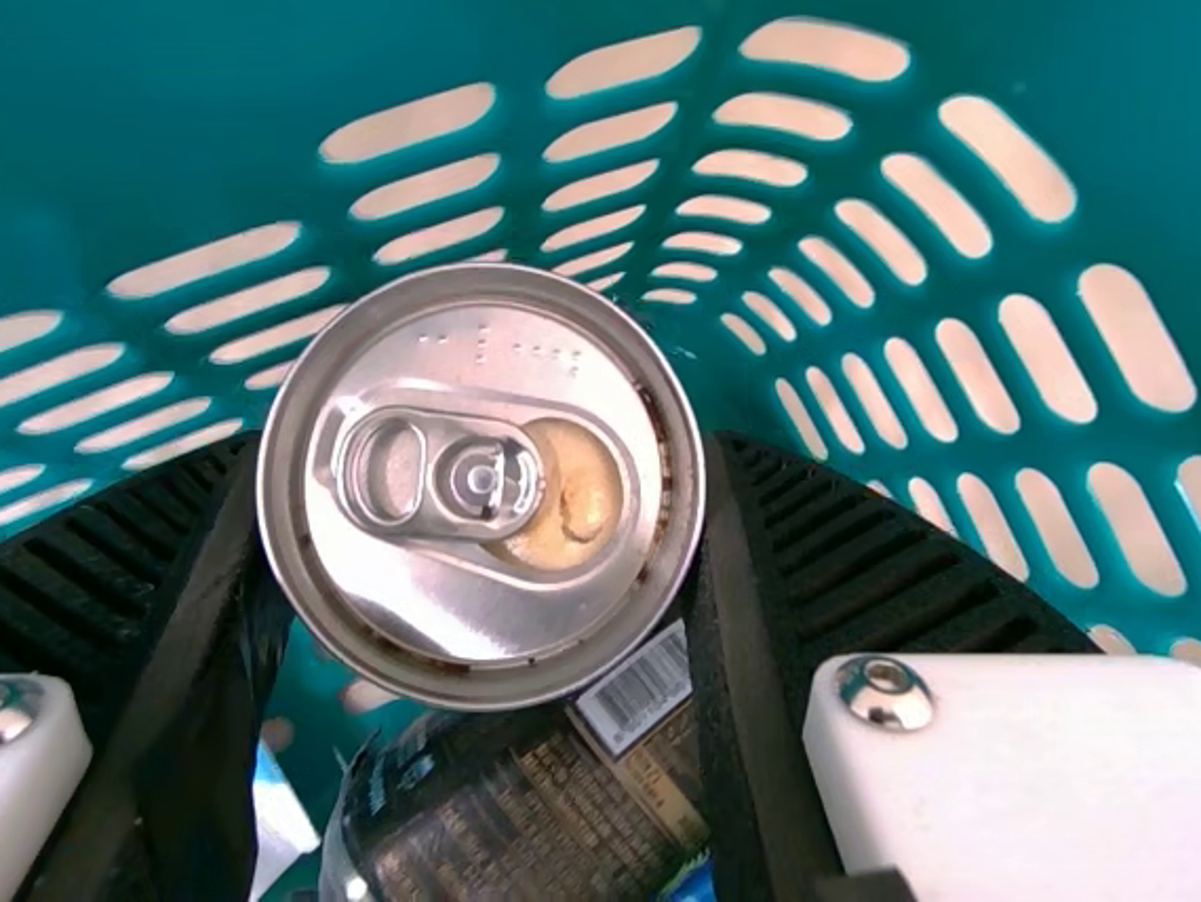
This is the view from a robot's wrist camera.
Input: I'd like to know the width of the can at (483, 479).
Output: approximately 5.7 cm
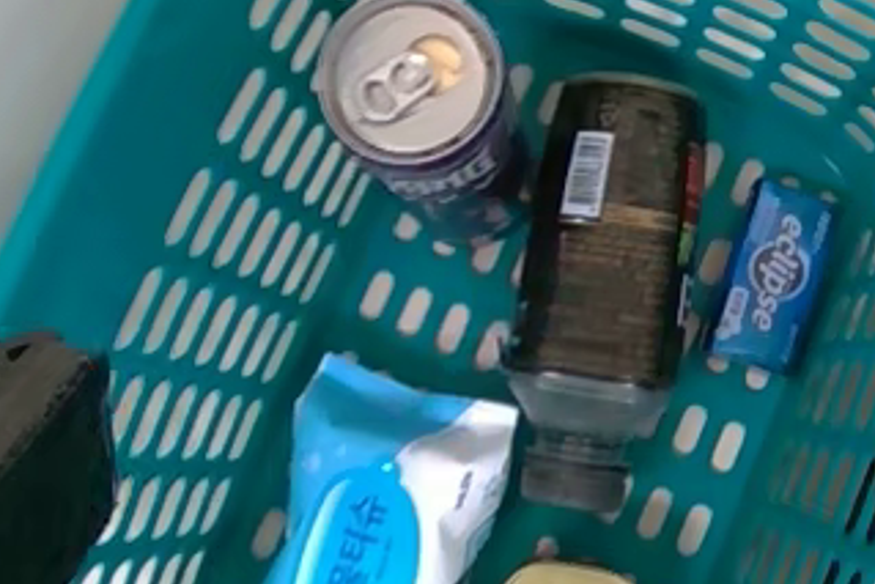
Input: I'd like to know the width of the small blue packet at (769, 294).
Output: approximately 3.8 cm
